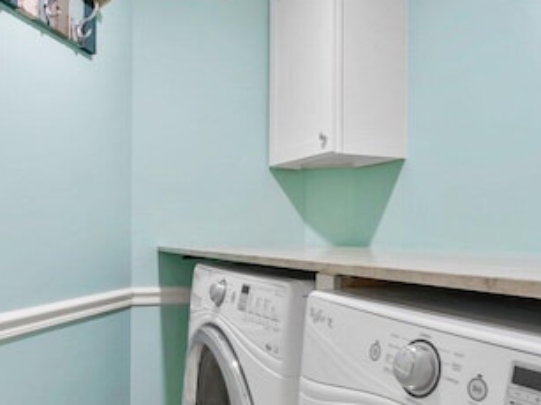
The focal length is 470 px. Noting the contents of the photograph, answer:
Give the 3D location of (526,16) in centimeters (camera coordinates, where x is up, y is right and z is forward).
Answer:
(55, 73, 159)

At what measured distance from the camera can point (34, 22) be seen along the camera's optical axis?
52.9 inches

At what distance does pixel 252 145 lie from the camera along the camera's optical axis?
223 centimetres

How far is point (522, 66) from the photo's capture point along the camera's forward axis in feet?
5.22

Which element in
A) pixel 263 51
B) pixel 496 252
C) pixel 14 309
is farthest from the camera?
pixel 263 51

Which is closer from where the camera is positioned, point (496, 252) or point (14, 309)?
point (14, 309)

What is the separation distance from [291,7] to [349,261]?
1.52 meters

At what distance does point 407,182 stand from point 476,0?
0.65m

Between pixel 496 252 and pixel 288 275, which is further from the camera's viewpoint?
pixel 496 252

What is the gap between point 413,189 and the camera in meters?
1.96

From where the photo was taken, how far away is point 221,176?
7.01 feet

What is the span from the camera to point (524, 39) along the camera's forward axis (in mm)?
1592

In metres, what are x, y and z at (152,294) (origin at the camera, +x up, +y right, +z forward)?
(-0.39, -0.50, 1.91)

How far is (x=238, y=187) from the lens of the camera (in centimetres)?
218

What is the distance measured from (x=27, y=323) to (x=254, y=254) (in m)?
0.68

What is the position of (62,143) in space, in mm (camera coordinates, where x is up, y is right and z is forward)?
(193, -684, 1465)

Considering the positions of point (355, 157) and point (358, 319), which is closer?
point (358, 319)

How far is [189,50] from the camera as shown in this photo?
82.8 inches

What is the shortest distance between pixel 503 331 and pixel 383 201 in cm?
150

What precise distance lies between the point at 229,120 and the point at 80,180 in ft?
2.72

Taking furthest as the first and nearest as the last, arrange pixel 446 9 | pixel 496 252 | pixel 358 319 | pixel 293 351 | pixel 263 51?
pixel 263 51 > pixel 446 9 > pixel 496 252 > pixel 293 351 > pixel 358 319

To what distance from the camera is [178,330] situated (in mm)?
1980

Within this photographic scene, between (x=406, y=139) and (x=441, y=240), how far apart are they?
43cm
